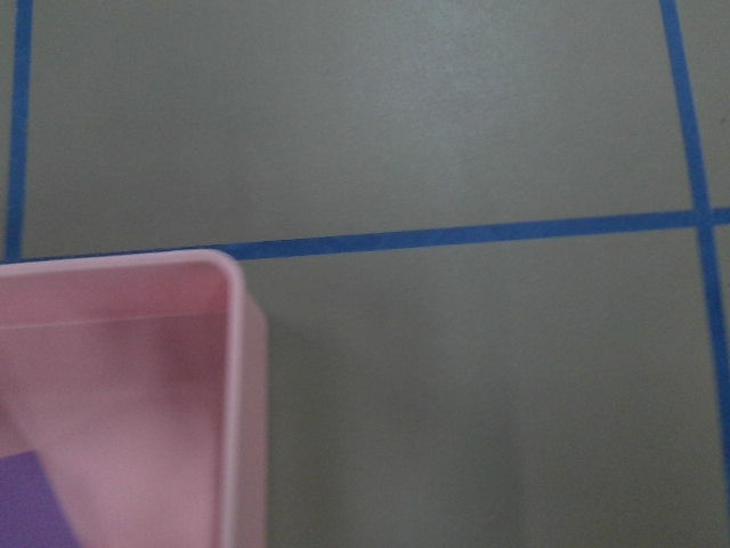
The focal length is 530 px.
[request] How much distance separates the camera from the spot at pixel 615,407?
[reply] 28.8 cm
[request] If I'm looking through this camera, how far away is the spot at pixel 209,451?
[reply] 28.4 cm
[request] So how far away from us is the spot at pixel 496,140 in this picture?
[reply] 31.3 cm
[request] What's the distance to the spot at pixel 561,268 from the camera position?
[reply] 30.0 cm
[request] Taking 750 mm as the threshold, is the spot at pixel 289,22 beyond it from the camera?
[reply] No
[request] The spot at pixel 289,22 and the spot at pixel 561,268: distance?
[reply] 22.4 cm
